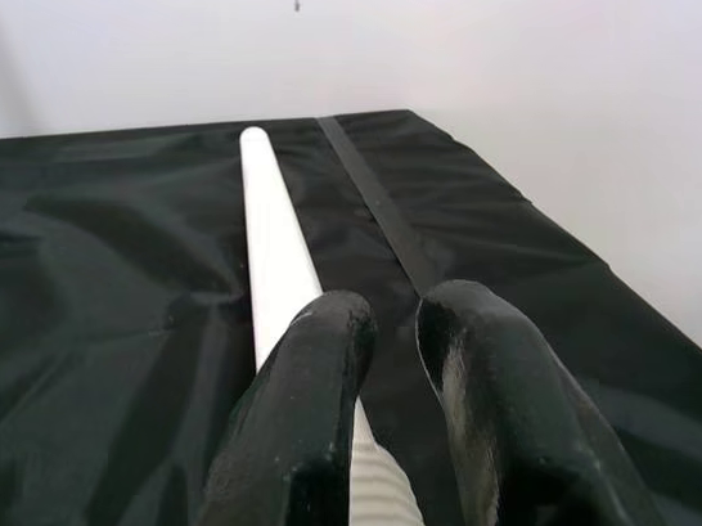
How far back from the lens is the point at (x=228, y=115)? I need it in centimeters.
It's about 49.2 centimeters away.
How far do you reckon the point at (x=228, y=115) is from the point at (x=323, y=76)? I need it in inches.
They're about 3.8 inches apart.
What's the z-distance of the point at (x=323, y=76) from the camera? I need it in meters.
Somewhere near 0.489 meters.
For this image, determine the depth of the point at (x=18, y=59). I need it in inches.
17.4 inches, roughly.
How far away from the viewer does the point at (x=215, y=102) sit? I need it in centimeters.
It's about 48.4 centimeters away.
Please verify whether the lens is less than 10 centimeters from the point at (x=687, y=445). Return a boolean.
false
